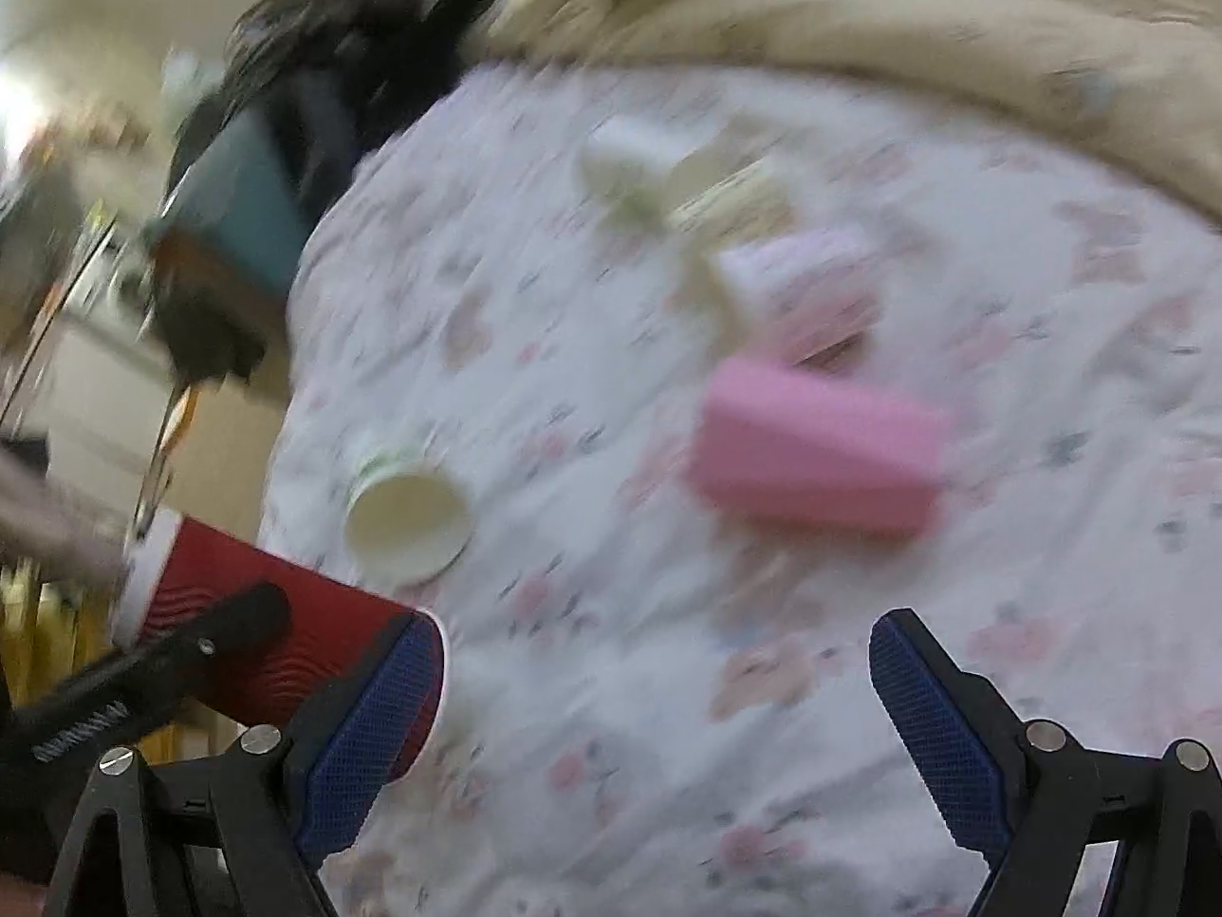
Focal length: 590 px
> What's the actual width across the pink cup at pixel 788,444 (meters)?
0.059 m.
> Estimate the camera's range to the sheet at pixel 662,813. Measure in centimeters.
21.0 cm.
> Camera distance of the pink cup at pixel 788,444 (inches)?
8.4 in.
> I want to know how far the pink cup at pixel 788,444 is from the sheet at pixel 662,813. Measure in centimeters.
15.9 cm.
